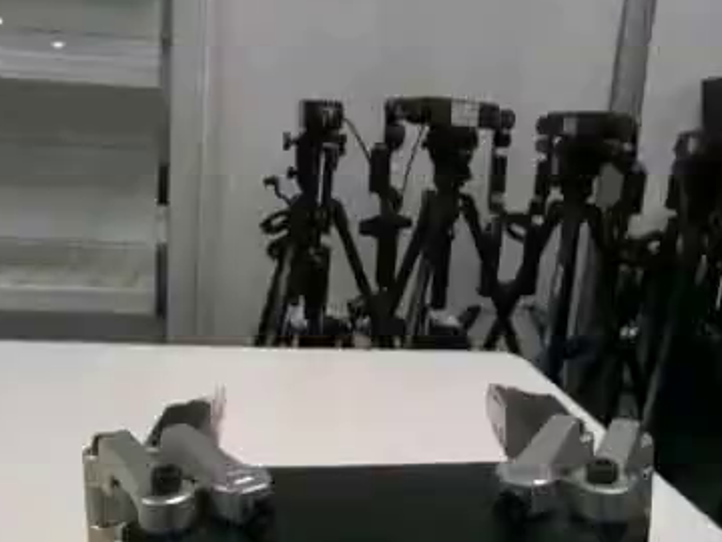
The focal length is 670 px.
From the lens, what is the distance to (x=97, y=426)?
0.473m

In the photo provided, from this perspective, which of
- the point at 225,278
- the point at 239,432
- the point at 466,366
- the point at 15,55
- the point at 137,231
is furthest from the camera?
the point at 225,278

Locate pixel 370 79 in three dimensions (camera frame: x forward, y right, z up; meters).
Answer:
(1.624, 0.021, 0.468)

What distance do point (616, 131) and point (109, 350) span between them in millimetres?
958

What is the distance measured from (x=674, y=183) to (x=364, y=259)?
686 mm

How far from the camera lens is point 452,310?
4.586 ft

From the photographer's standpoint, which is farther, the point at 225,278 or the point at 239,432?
the point at 225,278

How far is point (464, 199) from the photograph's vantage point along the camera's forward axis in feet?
4.289

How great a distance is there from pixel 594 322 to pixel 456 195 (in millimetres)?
371

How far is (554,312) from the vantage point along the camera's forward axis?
4.241ft

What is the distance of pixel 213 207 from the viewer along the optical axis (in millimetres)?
1585

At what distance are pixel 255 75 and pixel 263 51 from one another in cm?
5.9

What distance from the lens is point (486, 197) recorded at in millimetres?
1416

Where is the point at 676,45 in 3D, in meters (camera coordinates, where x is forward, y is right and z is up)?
(1.741, 0.825, 0.590)

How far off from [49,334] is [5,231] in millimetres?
235

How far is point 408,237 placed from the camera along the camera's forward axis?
4.198ft

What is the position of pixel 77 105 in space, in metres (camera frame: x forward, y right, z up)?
(1.352, -0.586, 0.341)

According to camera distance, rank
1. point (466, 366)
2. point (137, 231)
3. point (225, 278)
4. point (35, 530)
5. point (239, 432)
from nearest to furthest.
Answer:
1. point (35, 530)
2. point (239, 432)
3. point (466, 366)
4. point (137, 231)
5. point (225, 278)

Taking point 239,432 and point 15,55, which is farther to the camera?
point 15,55

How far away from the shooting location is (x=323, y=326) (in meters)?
1.170

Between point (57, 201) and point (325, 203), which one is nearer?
point (325, 203)

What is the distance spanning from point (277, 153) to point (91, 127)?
1.410ft

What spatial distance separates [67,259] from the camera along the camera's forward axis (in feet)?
4.164
